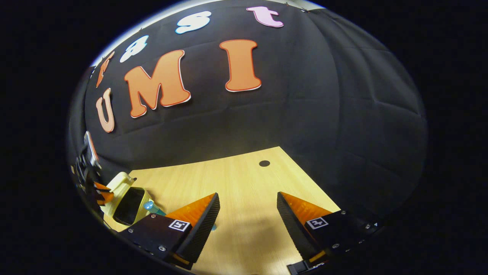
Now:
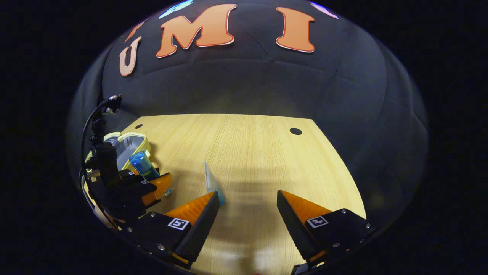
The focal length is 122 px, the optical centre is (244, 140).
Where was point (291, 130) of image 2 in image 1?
[260, 163]
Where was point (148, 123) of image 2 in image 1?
[142, 177]
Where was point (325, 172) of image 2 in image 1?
[296, 192]
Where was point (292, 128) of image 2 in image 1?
[261, 161]
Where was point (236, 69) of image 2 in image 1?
[200, 123]
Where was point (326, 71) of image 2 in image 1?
[277, 101]
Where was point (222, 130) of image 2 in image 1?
[203, 177]
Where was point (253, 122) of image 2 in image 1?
[227, 164]
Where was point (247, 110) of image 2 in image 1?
[220, 154]
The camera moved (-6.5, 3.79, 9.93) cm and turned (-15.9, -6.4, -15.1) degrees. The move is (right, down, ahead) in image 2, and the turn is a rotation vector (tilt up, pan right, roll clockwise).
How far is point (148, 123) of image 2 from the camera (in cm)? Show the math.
In image 1: (142, 177)
Lens distortion: too large to triangulate
Depth by eye ≈ 54.3 cm
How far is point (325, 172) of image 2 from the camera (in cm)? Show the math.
In image 1: (296, 192)
Lens distortion: too large to triangulate
Depth by eye ≈ 29.9 cm
